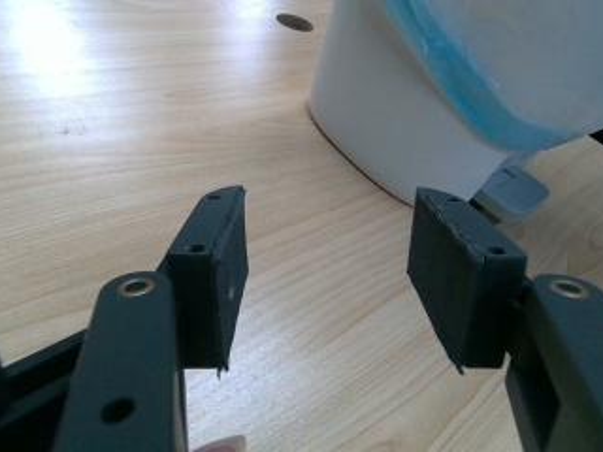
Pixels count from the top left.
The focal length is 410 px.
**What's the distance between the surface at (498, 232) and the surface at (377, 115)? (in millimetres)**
223 mm

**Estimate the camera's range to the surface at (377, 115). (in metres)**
0.293 m

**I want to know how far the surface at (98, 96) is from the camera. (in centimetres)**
30.2 cm

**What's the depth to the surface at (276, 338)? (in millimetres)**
208 mm

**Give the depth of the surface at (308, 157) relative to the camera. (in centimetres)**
32.2 cm

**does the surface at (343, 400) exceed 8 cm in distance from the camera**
Yep

